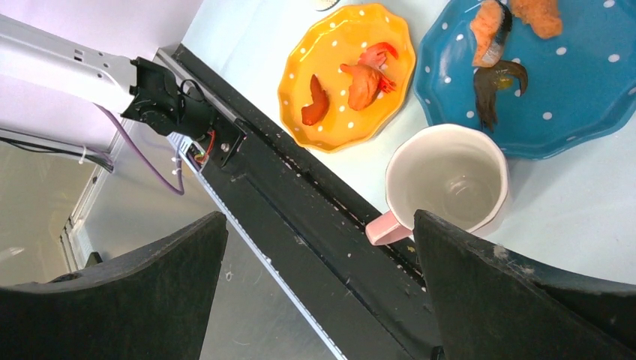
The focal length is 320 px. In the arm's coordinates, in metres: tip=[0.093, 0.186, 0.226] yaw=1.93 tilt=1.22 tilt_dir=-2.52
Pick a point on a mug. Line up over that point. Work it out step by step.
Mug: at (447, 169)
Where the gripper would land: (443, 243)
Gap right in the image: about 0.019 m
Gap up in the image: about 0.063 m
Image right, in the arm's axes = (cos(yaw), sin(yaw)) = (cos(1.93), sin(1.93)) = (-0.352, 0.936)
Image up, in the arm's axes = (-sin(yaw), cos(yaw)) = (-0.936, -0.352)
Move = gap right * image right + gap up * image up = 0.019 * (-0.352, 0.936) + 0.063 * (-0.936, -0.352) = (-0.066, -0.004) m
Target = tip + move = (0.093, 0.186) + (-0.066, -0.004) = (0.027, 0.182) m
Distance to move = sqrt((-0.066)^2 + (-0.004)^2) = 0.066 m
Lined up to begin with (within 0.02 m)? 0.066 >= 0.02, so no
